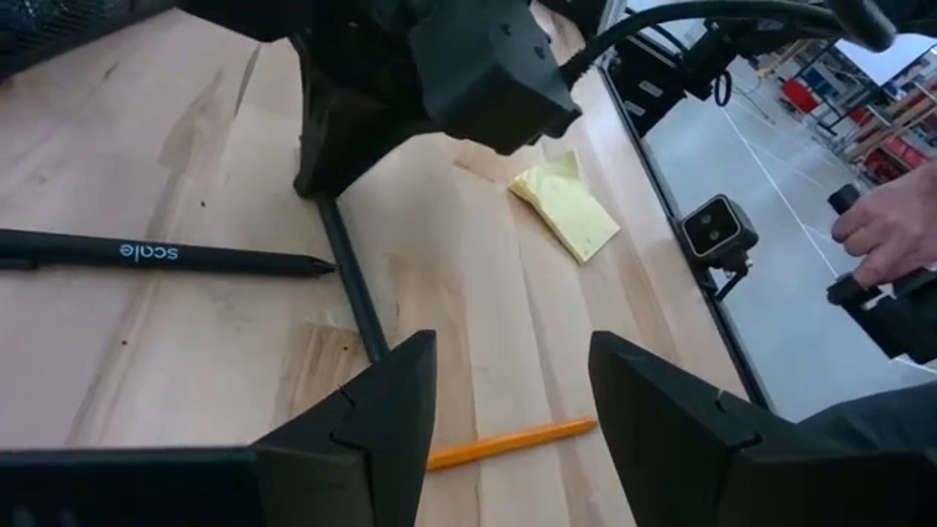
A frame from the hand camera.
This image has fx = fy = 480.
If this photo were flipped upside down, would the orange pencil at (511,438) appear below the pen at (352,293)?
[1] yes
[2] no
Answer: [2]
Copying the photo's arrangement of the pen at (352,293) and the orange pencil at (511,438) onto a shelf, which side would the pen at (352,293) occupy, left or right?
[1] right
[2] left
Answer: [2]
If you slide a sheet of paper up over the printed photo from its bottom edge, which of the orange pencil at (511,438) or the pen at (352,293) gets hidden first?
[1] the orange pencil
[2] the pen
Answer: [1]
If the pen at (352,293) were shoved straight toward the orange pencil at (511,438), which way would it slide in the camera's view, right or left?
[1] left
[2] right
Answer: [2]
